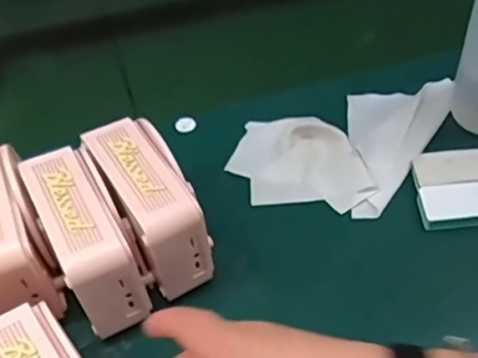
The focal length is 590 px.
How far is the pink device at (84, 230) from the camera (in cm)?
45.7
